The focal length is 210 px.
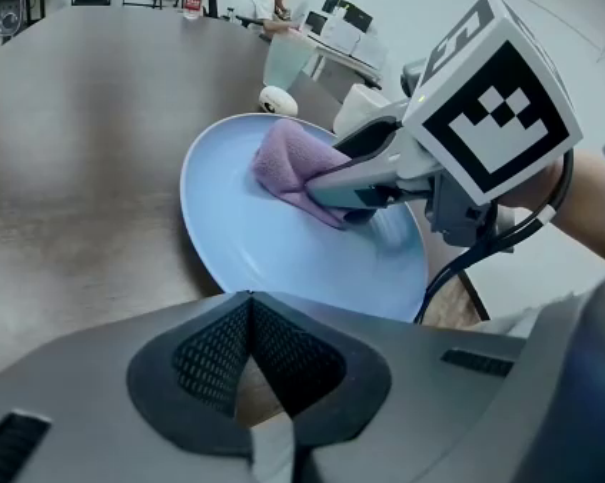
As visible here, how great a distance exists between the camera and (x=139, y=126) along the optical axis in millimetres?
167

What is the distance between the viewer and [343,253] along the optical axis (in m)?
0.212

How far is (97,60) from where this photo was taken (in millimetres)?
171

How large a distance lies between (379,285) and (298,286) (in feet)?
0.270

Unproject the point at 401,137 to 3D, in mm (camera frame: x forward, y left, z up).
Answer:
(136, -70, 66)

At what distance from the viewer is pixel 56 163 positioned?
0.341 feet

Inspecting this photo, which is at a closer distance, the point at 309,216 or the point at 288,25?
the point at 309,216

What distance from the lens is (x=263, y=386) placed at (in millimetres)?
129

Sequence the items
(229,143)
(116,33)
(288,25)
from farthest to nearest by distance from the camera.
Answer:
(288,25)
(116,33)
(229,143)

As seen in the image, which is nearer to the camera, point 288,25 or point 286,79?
point 286,79

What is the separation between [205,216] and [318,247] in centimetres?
10.2

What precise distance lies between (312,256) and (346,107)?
26.5cm

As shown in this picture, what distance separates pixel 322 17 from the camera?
125.4 cm

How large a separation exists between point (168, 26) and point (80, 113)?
549 millimetres

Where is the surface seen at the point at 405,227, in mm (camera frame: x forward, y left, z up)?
(250, -119, 12)

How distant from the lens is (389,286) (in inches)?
8.12

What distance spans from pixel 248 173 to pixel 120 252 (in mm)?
133

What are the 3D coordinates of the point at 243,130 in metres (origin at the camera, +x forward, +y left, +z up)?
(0.206, 0.060, 0.119)

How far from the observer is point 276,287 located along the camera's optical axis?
0.529 feet

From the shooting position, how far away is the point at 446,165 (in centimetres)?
9.5

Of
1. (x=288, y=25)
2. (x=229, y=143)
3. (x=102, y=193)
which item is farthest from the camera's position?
(x=288, y=25)

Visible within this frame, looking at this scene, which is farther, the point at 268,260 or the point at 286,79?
the point at 286,79

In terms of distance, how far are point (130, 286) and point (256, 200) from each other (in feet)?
0.405
